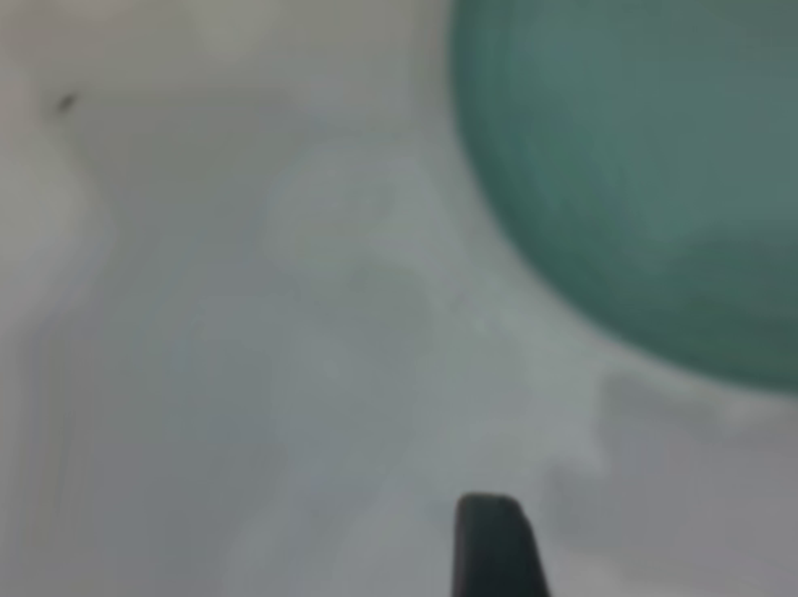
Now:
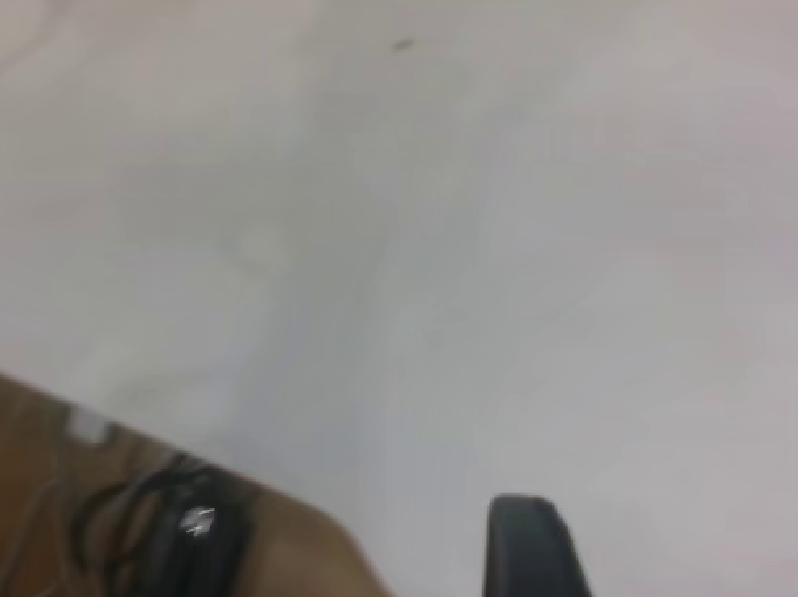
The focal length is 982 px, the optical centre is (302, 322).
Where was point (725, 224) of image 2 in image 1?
[540, 389]
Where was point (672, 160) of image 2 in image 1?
[460, 289]
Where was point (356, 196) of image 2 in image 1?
[43, 352]
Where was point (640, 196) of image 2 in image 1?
[419, 347]
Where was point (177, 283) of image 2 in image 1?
out of view
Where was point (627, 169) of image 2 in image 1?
[398, 303]
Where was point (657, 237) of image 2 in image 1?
[447, 410]
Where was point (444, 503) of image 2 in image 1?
out of view
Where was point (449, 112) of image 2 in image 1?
[149, 216]
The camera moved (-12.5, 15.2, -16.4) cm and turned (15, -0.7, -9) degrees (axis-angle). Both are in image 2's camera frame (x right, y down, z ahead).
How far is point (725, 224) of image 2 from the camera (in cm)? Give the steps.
Match in image 1: (540, 389)
Lens distortion: small
With the camera's turn undone = (540, 389) rotated by (-15, 0.7, 9) degrees = (532, 699)
Disparity in y = 699 - 224 = 475 px
Pixels from centre = 699 - 322 = 377 px
Depth = (focal length * move down - pixels from centre * move ahead) / disparity = (982 * 15.2 - 377 * (-16.4)) / 475 = (14926.4 - (-6182.8)) / 475 = 21109.2 / 475 = 44.4 cm
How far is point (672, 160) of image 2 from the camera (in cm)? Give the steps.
Match in image 1: (460, 289)
Lens distortion: small
With the camera's turn undone = (460, 289) rotated by (-15, 0.7, 9) degrees = (460, 577)
Disparity in y = 577 - 160 = 417 px
Pixels from centre = 577 - 322 = 255 px
Depth = (focal length * move down - pixels from centre * move ahead) / disparity = (982 * 15.2 - 255 * (-16.4)) / 417 = (14926.4 - (-4182)) / 417 = 19108.4 / 417 = 45.8 cm
